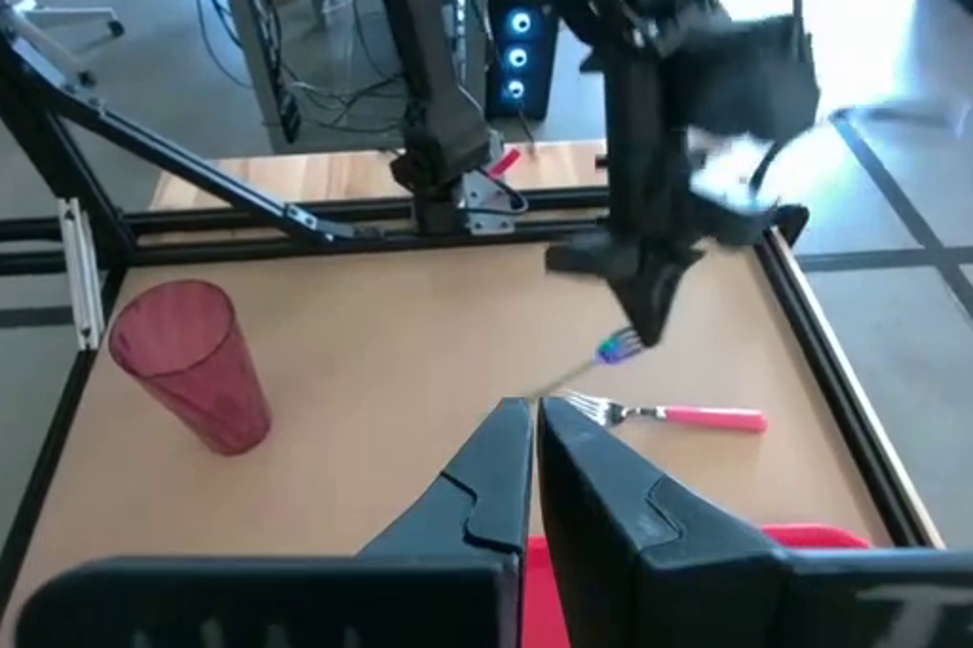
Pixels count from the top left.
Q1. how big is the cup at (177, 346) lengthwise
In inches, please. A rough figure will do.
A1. about 6 inches

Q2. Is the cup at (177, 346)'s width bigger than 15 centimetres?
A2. no

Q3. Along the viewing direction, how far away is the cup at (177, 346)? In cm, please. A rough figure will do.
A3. about 51 centimetres

